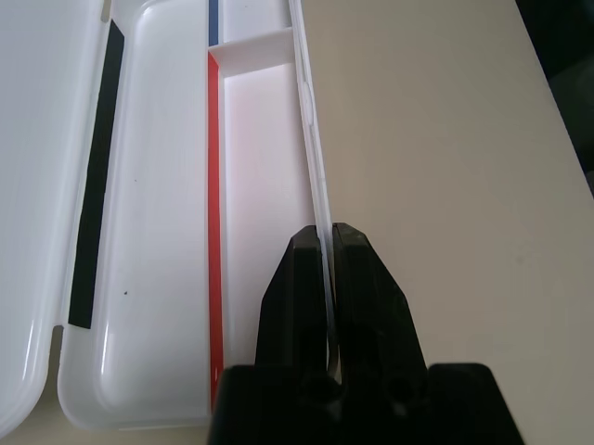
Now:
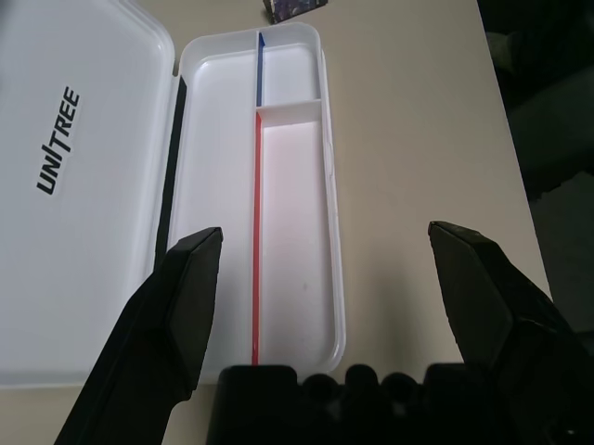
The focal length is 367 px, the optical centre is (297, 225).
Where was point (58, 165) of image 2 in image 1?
out of view
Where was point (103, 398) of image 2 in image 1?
on the gripper
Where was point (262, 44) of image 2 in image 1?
out of view
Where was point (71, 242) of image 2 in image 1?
out of view
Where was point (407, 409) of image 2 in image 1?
on the gripper
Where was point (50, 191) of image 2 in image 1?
out of view
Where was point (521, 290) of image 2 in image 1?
on the gripper
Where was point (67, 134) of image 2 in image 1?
out of view
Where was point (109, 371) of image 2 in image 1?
on the gripper
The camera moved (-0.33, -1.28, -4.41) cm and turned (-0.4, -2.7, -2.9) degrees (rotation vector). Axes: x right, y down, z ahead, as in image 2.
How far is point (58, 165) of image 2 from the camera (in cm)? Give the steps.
Match in image 1: out of view, so can't triangulate
Depth by eye ≈ 15.3 cm
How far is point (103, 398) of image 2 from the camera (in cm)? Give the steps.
Match in image 1: it moves with the camera, so can't triangulate
Depth by eye ≈ 6.4 cm
